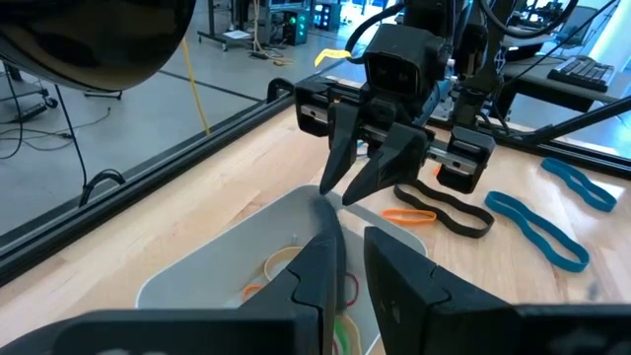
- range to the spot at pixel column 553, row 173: 60.0 centimeters.
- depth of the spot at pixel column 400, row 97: 27.1 centimeters.
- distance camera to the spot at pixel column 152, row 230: 34.7 centimeters.
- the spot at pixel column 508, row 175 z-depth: 57.1 centimeters.
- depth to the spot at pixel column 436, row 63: 24.2 centimeters.
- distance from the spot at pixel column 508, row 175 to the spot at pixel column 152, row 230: 57.3 centimeters.
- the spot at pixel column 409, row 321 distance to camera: 6.6 centimeters.
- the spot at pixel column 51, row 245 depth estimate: 30.2 centimeters.
